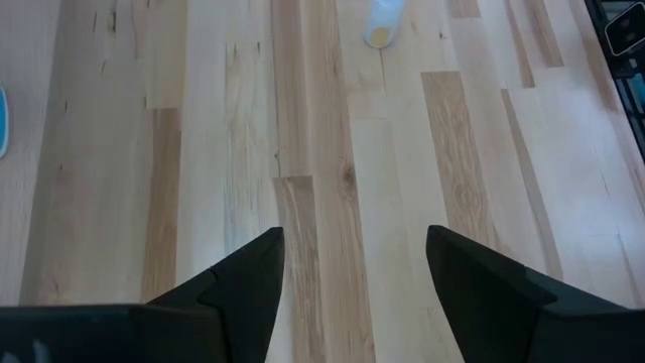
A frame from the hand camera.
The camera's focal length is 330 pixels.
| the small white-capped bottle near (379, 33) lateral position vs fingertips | right 4.6 cm |
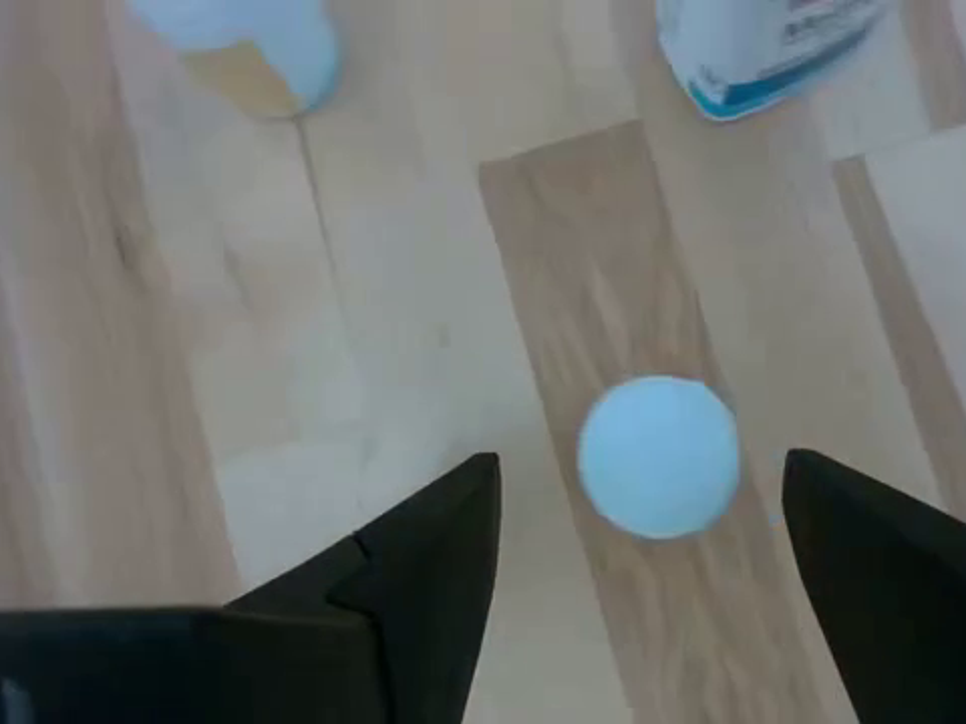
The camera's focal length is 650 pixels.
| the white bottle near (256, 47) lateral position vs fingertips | left 8.4 cm |
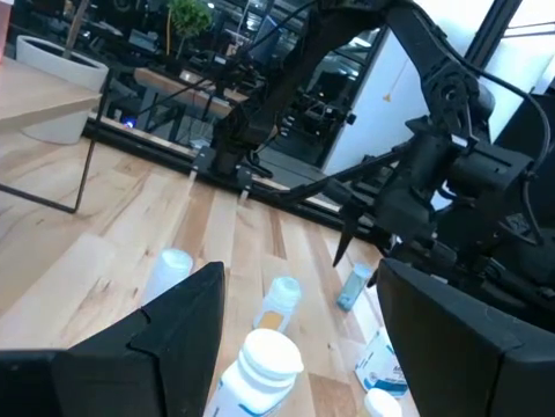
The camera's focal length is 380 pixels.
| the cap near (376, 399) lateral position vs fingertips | right 6.9 cm |
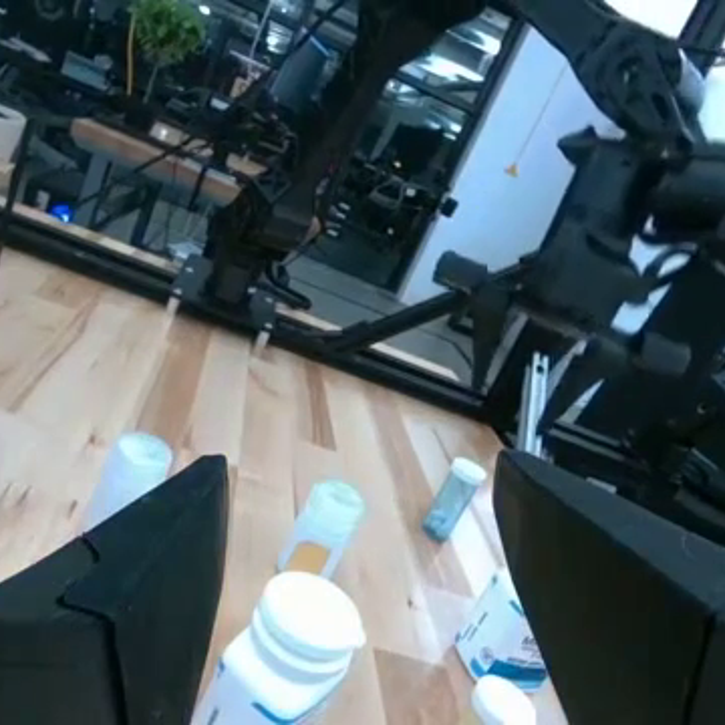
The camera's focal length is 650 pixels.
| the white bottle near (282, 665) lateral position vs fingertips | left 1.7 cm |
